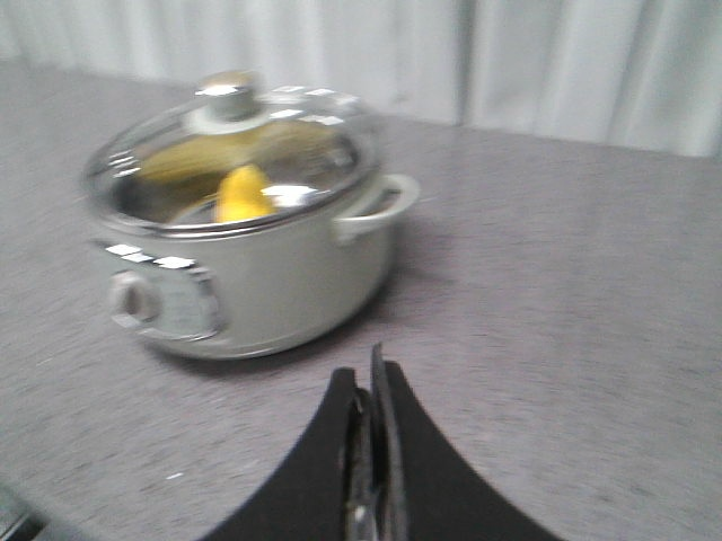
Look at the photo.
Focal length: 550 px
How far does the spot at pixel (518, 38) lie from the point of view of this shot?
(a) 68.7 cm (b) 136.2 cm
a
Compute the depth of the spot at pixel (117, 253) in camera coordinates.
(a) 39.7 cm (b) 61.8 cm (c) 25.5 cm
a
Estimate how far from the lens the spot at pixel (579, 157) is.
(a) 49.1 cm (b) 98.9 cm (c) 69.7 cm (d) 34.6 cm
c
distance from camera to the spot at pixel (388, 303)?
(a) 50.3 cm (b) 114.8 cm (c) 76.0 cm
a
